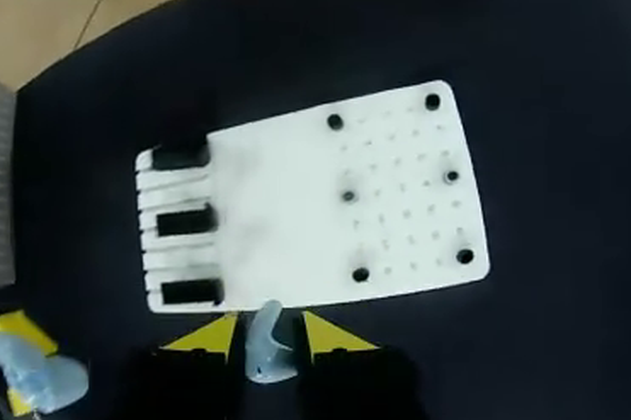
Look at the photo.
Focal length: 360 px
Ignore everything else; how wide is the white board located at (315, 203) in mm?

The width of the white board located at (315, 203) is 156 mm.

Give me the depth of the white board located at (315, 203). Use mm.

The camera is separated from the white board located at (315, 203) by 281 mm.

